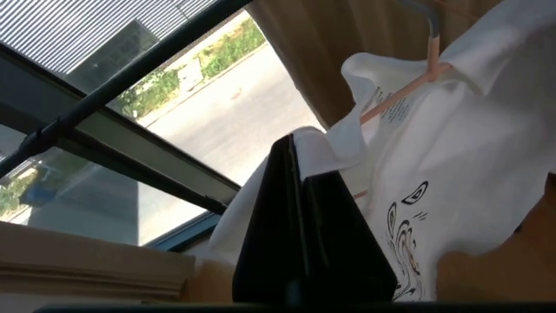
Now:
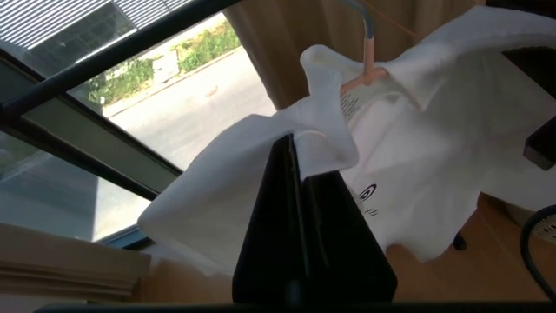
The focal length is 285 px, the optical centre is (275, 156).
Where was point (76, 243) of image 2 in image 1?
[128, 249]
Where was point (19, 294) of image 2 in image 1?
[82, 297]
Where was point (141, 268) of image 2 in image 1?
[186, 269]
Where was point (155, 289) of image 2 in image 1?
[200, 289]
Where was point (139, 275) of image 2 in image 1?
[184, 276]
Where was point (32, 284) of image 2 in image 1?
[92, 288]
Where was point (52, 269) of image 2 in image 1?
[107, 274]
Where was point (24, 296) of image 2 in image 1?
[87, 298]
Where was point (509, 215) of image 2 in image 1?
out of view
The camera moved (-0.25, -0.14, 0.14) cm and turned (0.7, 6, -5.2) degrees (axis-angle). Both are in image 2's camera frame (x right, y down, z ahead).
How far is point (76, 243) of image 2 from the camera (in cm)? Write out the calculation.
In image 1: (128, 249)
Lens distortion: small
With the camera's turn undone = (128, 249) rotated by (-0.7, -6, 5.2) degrees = (78, 243)
Parallax in x = 78 - 76 = 2 px, too small to triangulate
Depth ≈ 115.4 cm
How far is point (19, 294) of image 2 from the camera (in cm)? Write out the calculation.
In image 1: (82, 297)
Lens distortion: small
With the camera's turn undone = (82, 297) rotated by (-0.7, -6, 5.2) degrees = (20, 292)
Parallax in y = 292 - 294 = -2 px, too small to triangulate
Depth ≈ 103.4 cm
